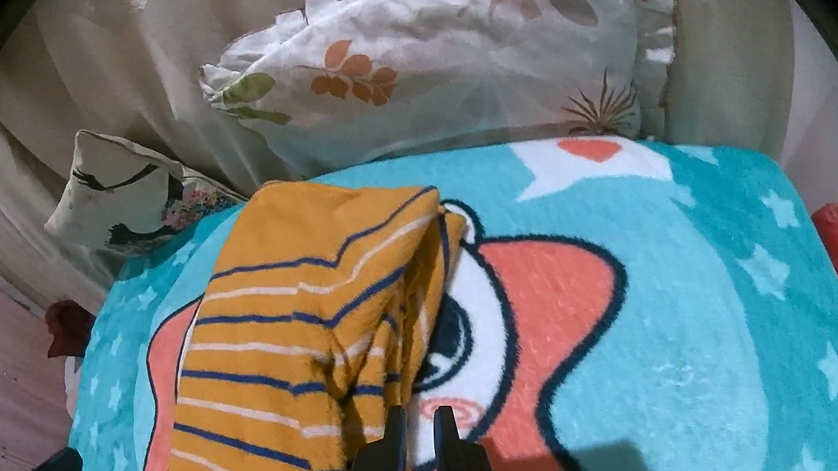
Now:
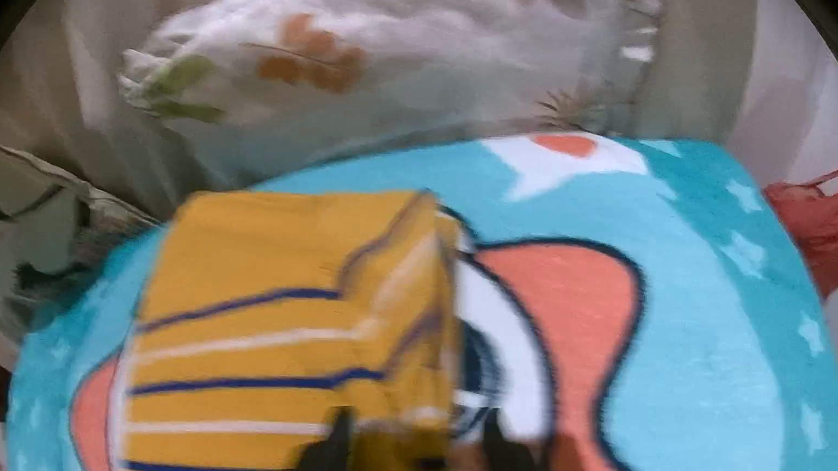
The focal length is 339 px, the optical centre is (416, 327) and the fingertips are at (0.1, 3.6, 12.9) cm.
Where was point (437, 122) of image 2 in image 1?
[470, 127]
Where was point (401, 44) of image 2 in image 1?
[425, 63]
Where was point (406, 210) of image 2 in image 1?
[407, 204]
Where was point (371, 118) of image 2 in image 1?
[411, 124]
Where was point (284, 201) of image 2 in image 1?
[325, 191]
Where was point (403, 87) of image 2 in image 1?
[433, 99]
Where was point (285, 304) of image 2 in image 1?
[292, 274]
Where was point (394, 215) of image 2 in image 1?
[398, 207]
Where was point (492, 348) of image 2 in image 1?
[470, 324]
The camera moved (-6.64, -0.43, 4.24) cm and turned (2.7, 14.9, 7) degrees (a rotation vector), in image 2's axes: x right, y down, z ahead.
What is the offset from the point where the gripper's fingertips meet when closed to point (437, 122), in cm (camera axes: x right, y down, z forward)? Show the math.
In image 1: (470, 127)
Lens distortion: noticeable, but triangulation still works here
Without the rotation = (470, 127) rotated by (-2.7, -14.9, -7) degrees = (358, 148)
Shift in x = 358 − 437 = -79 px
Pixels from centre = 358 − 416 = -58 px
Depth = (focal length × move right − pixels from centre × move ahead) ÷ shift = (339 × (-6.64) − (-58) × 4.24) ÷ (-79) = (-2250.96 − (-245.92)) ÷ (-79) = -2005.04 ÷ (-79) = 25.4 cm
Right of the camera ≈ 1.8 cm
Down from the camera ≈ -17.8 cm
Offset = (right, down, depth) − fingertips = (1.8, -17.8, 25.4) − (0.1, 3.6, 12.9) = (1.7, -21.4, 12.5) cm
Between the fingers? no
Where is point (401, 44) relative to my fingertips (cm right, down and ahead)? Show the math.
In image 1: (425, 63)
Lens distortion: noticeable, but triangulation still works here
Without the rotation = (425, 63) rotated by (-2.7, -14.9, -7) degrees = (305, 84)
Shift in x = 305 − 401 = -96 px
Pixels from centre = 305 − 416 = -111 px
Depth = (focal length × move right − pixels from centre × move ahead) ÷ shift = (339 × (-6.64) − (-111) × 4.24) ÷ (-96) = (-2250.96 − (-470.64)) ÷ (-96) = -1780.32 ÷ (-96) = 18.5 cm
Right of the camera ≈ -1.1 cm
Down from the camera ≈ -21.0 cm
Offset = (right, down, depth) − fingertips = (-1.1, -21.0, 18.5) − (0.1, 3.6, 12.9) = (-1.2, -24.6, 5.6) cm
Between the fingers? no
